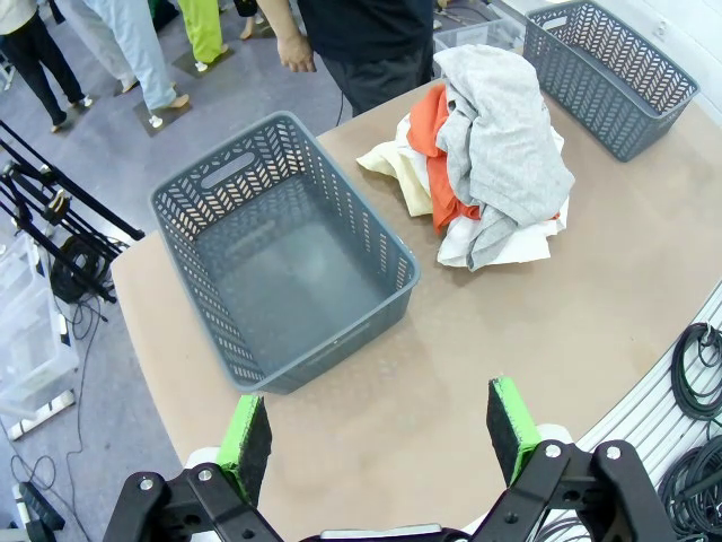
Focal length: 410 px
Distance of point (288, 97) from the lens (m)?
About 1.918 m.
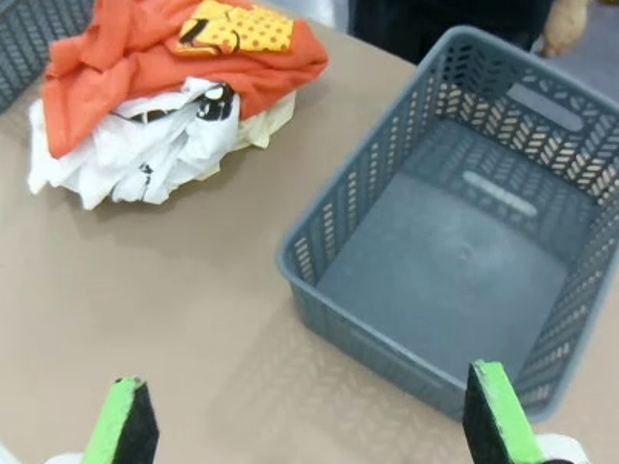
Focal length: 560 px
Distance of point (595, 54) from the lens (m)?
About 1.848 m.
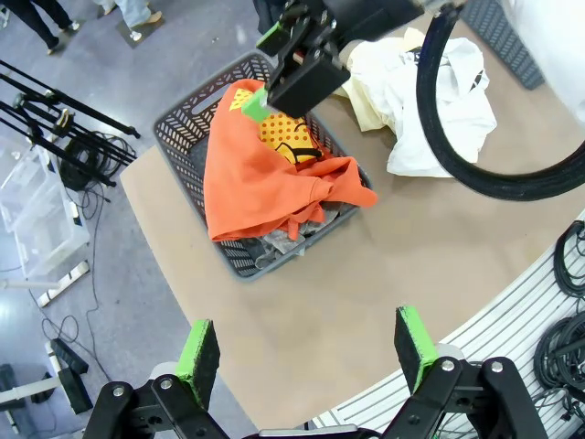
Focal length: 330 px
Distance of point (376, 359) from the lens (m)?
About 0.504 m.
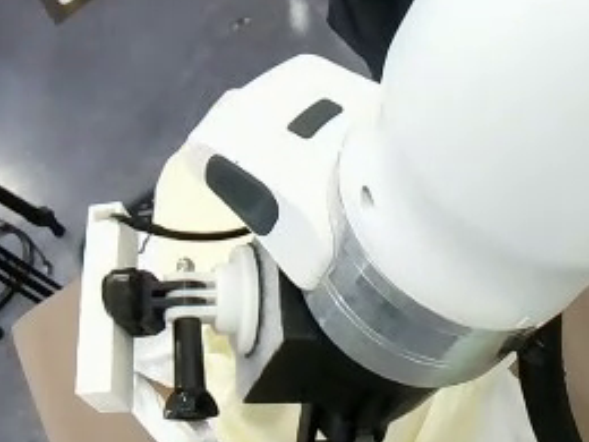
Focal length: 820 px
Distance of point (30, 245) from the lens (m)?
About 1.983 m.
